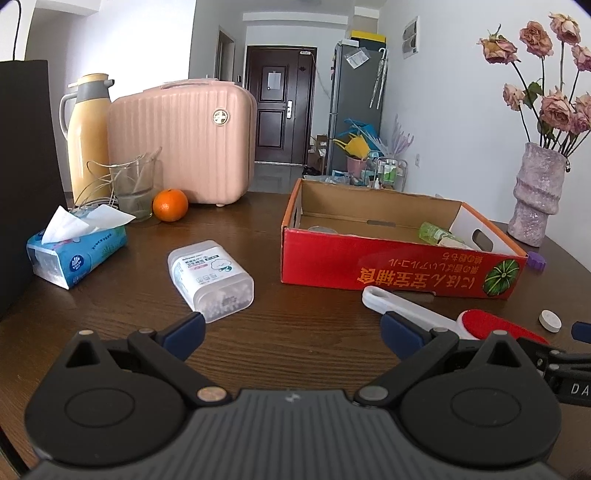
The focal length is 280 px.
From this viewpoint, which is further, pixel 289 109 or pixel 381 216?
pixel 289 109

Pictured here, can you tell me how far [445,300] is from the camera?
0.305 metres

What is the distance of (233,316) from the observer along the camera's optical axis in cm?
26.5

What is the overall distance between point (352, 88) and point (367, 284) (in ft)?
9.712

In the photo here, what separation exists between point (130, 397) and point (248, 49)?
5.164 meters

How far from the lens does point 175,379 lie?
6.3 cm

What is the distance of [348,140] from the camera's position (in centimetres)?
273.5

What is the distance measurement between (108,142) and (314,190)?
43.7 centimetres

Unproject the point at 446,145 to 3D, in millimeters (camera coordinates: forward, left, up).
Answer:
(1357, -885, 584)

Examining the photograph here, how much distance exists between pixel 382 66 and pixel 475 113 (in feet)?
6.333

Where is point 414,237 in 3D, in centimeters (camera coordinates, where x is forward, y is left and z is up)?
(46.7, -21.8, 1.5)

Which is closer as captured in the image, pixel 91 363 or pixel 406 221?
pixel 91 363

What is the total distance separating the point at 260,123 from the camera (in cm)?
446.4

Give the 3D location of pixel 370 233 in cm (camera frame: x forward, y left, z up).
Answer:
(46.8, -13.3, 2.1)

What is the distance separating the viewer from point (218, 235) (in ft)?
1.393

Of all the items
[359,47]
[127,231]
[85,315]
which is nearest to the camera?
[85,315]

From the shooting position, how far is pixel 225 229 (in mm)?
445

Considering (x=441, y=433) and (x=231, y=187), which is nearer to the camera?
(x=441, y=433)

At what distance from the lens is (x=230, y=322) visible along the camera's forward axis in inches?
10.10

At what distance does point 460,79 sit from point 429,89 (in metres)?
0.434

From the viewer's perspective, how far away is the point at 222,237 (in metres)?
0.418

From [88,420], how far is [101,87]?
2.261ft

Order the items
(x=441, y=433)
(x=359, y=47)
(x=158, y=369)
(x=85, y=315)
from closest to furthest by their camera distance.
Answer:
(x=441, y=433), (x=158, y=369), (x=85, y=315), (x=359, y=47)
